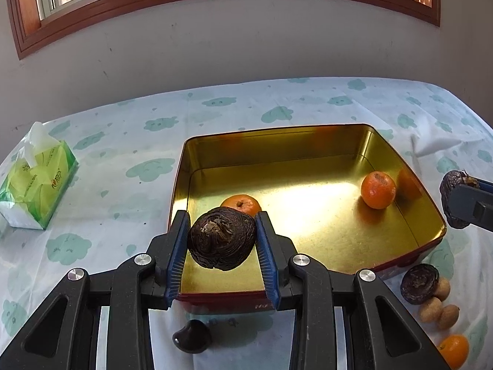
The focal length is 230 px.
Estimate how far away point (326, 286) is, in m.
0.062
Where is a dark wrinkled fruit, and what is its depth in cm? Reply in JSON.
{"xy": [220, 236], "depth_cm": 10.3}
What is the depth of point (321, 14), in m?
0.497
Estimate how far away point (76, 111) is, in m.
0.639
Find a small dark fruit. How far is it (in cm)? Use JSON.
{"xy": [192, 336], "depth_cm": 11.8}
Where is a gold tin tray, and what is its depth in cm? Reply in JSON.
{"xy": [279, 132], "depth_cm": 25.4}
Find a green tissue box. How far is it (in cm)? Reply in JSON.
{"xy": [37, 188], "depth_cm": 21.8}
